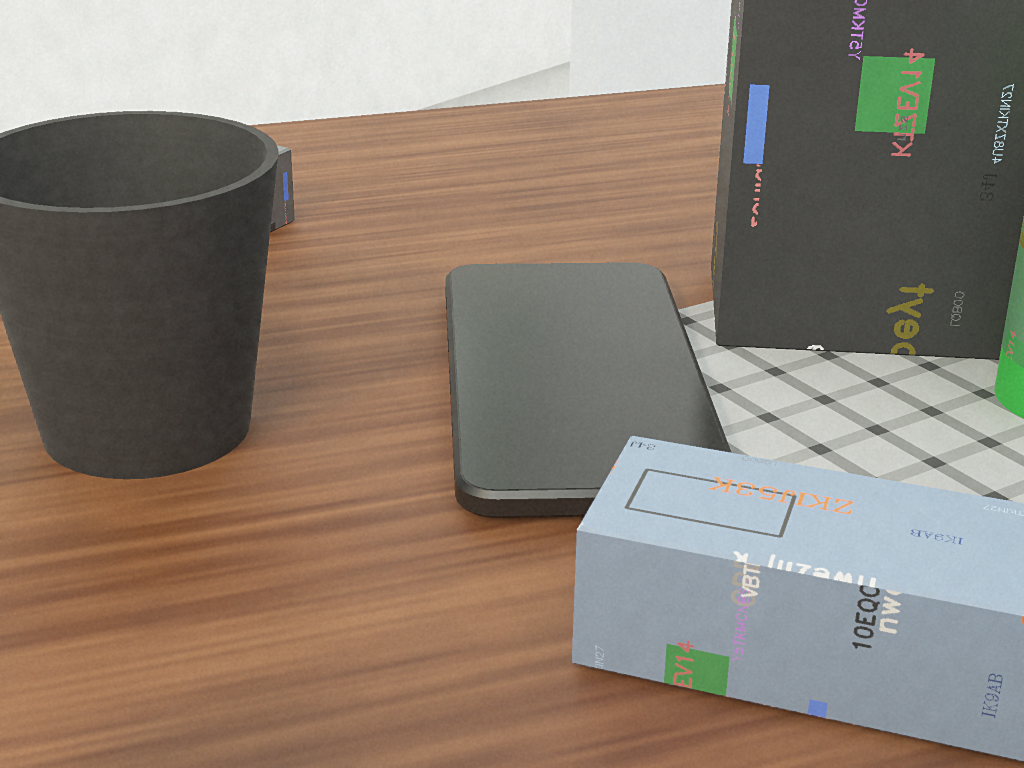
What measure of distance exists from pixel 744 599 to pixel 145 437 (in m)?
0.170

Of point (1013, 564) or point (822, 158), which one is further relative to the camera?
point (822, 158)

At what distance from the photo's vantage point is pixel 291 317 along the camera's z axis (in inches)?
19.89

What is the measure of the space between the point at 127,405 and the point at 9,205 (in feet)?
0.197

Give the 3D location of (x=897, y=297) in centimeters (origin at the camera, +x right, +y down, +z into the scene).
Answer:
(11.8, -2.7, 47.4)

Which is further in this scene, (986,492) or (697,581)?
(986,492)

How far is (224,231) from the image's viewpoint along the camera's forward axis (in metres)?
0.383

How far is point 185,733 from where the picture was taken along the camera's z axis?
0.319 m

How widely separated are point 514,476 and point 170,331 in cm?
9.4

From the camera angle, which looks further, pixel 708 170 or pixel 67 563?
pixel 708 170

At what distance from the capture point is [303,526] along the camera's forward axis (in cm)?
39.1

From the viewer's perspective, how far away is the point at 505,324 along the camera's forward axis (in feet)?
1.576

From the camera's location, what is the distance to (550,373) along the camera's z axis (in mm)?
450

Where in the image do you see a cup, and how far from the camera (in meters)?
[136,284], 0.377 meters

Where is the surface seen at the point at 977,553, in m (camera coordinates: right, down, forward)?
(0.095, 0.035, 0.317)

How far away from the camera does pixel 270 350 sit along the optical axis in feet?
1.584

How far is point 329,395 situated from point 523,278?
0.295ft

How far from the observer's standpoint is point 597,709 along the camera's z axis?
0.328 m
